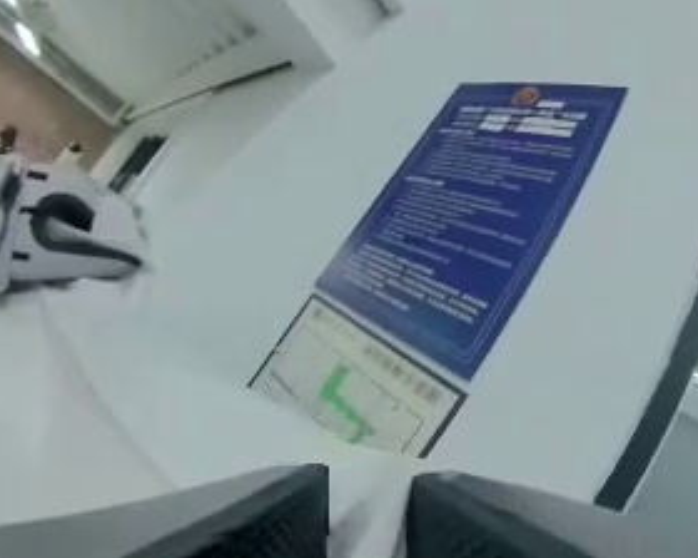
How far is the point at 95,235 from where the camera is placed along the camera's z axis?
0.895 feet

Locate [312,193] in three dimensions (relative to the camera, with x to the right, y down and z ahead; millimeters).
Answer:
(-73, -173, 745)

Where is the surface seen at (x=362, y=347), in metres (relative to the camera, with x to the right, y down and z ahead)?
(0.017, 0.086, 0.467)

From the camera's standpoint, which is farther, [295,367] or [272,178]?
[272,178]

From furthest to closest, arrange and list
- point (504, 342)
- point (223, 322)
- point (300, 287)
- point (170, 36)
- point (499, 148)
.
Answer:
1. point (170, 36)
2. point (223, 322)
3. point (300, 287)
4. point (499, 148)
5. point (504, 342)

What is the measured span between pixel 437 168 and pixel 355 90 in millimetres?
478

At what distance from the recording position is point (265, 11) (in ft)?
3.389

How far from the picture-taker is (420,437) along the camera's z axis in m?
0.366

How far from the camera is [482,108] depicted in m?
0.565

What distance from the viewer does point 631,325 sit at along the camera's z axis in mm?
297

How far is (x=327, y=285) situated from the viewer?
1.857 feet

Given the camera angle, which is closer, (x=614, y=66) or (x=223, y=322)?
(x=614, y=66)

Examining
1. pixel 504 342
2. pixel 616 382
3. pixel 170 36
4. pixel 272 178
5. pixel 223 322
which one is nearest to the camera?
pixel 616 382

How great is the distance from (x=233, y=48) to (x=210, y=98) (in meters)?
0.343

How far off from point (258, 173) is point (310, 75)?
1.538ft

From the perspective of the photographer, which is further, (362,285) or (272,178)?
(272,178)

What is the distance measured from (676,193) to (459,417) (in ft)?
1.099

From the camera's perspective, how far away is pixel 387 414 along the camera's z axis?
1.314 feet

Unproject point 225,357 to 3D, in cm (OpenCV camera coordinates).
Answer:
(-21.7, 13.8, 64.0)

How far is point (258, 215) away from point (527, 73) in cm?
61.8

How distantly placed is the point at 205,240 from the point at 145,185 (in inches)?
48.31

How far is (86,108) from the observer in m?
4.605

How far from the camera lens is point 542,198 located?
0.418 meters
